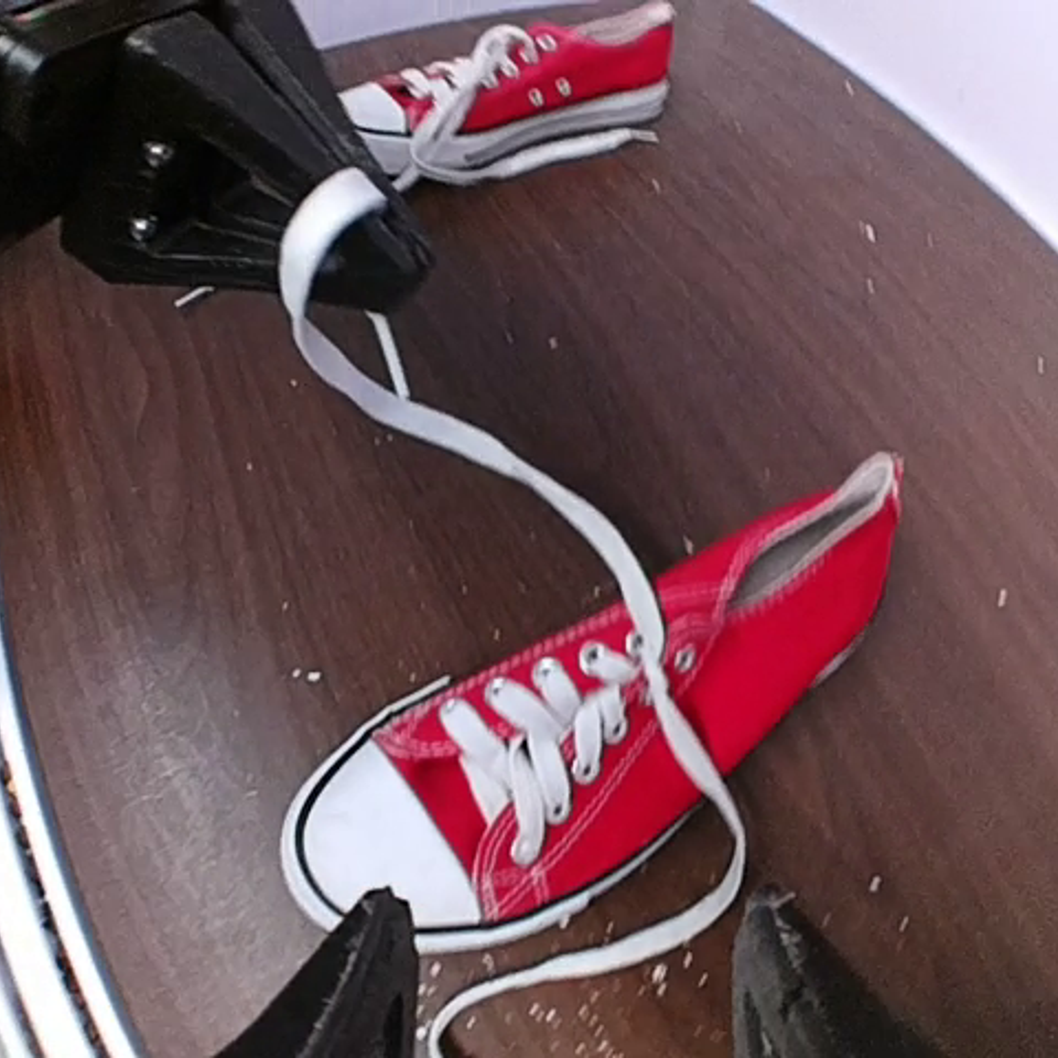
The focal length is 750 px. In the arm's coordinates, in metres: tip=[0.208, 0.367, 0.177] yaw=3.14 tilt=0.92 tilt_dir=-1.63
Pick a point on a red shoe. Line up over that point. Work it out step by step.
Red shoe: at (503, 799)
Where the gripper would land: (541, 912)
Error right in the picture ≈ -0.012 m
Error up in the picture ≈ 0.036 m
Picture right, in the arm's axes = (cos(yaw), sin(yaw)) = (cos(3.14), sin(3.14)) = (-1.000, 0.002)
Picture up, in the arm's axes = (-sin(yaw), cos(yaw)) = (-0.002, -1.000)
Move = error right * picture right + error up * picture up = -0.012 * (-1.000, 0.002) + 0.036 * (-0.002, -1.000) = (0.012, -0.036) m
Target = tip + move = (0.208, 0.367) + (0.012, -0.036) = (0.220, 0.331) m
Distance to move = sqrt(0.012^2 + (-0.036)^2) = 0.038 m
Lined up before the move (within 0.02 m)? 0.038 >= 0.02, so no
